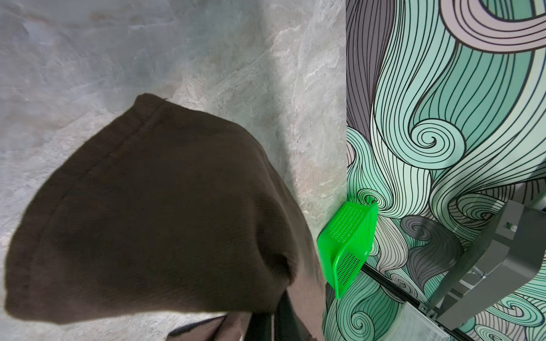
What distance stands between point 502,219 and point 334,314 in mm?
811

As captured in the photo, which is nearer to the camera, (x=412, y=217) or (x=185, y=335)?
(x=185, y=335)

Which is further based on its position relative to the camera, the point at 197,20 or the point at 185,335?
the point at 185,335

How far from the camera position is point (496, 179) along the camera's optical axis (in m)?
0.429

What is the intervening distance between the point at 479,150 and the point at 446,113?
0.319 ft

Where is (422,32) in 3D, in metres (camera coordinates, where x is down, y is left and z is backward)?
(-0.226, -0.262, -0.370)

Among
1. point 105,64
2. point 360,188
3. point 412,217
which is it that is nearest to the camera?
point 105,64

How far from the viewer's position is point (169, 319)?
35.4cm

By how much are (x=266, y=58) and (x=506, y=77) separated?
14.99 inches

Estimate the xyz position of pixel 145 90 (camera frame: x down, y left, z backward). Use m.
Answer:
(-0.079, 0.136, -0.218)

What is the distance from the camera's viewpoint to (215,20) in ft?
0.795

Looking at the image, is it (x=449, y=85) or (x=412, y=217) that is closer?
(x=449, y=85)

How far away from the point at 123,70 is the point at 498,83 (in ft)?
1.755

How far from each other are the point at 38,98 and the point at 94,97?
0.119ft

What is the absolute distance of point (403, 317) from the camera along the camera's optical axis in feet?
2.702

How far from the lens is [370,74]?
0.474 metres

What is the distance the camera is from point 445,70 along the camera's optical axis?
1.245 feet

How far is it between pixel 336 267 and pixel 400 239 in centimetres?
30.6

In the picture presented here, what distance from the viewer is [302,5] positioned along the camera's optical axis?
323 millimetres

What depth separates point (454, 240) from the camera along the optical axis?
590mm

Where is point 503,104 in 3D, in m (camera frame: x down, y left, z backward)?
(-0.103, -0.389, -0.356)

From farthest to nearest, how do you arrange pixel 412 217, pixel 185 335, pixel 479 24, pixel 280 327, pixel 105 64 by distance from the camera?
pixel 412 217, pixel 185 335, pixel 479 24, pixel 105 64, pixel 280 327

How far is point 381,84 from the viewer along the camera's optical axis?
47.1 centimetres
